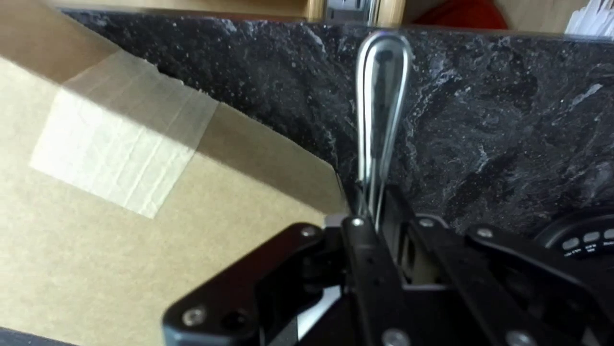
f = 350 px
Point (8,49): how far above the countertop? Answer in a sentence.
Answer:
Point (8,49) is 7.9 centimetres above the countertop.
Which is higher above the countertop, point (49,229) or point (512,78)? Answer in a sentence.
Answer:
The one that's higher is point (49,229).
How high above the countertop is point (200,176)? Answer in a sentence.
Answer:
Measured up from the countertop, point (200,176) is at 8.6 centimetres.
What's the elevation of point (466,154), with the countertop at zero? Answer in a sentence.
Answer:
Measured up from the countertop, point (466,154) is at 0.0 centimetres.
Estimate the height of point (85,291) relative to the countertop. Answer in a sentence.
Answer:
Relative to the countertop, the height of point (85,291) is 9.2 centimetres.
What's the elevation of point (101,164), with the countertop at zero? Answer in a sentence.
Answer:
Measured up from the countertop, point (101,164) is at 8.9 centimetres.
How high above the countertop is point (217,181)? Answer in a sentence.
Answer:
Point (217,181) is 8.6 centimetres above the countertop.
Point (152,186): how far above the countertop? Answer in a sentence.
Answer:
Measured up from the countertop, point (152,186) is at 8.8 centimetres.
